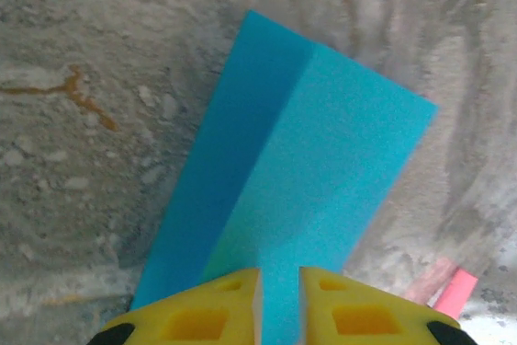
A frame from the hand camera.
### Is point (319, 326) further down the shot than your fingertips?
Yes.

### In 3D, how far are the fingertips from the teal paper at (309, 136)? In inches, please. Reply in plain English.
Estimated at 1.6 in.

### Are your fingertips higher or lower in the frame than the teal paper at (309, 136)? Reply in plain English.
The fingertips are lower in the frame.

